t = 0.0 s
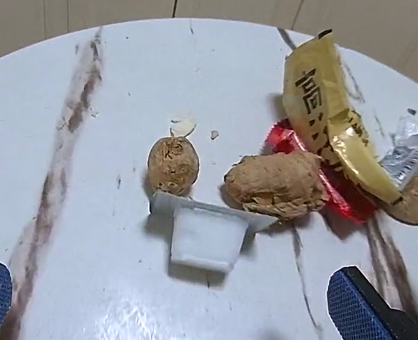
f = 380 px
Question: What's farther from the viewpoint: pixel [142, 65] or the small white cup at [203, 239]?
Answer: pixel [142, 65]

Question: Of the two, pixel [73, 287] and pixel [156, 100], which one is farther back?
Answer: pixel [156, 100]

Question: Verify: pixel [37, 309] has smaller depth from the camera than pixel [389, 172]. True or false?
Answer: true

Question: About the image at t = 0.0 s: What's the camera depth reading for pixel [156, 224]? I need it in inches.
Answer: 7.9 inches

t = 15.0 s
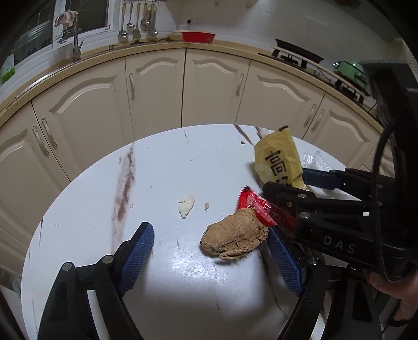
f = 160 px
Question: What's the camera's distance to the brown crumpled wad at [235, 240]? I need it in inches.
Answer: 4.7 inches

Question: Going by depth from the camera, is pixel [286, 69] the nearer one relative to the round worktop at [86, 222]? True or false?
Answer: false

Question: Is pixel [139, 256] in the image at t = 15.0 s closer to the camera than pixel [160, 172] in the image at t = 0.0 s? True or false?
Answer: true

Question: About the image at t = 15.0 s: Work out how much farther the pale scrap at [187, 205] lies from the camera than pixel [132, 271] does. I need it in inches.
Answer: 2.8 inches

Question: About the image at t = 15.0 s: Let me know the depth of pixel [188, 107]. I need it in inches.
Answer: 41.4 inches

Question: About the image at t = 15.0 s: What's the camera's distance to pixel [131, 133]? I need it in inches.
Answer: 31.7 inches

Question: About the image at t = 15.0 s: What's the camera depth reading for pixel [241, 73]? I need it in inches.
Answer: 28.8 inches

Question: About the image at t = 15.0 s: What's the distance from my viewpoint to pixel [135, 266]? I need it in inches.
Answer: 3.4 inches

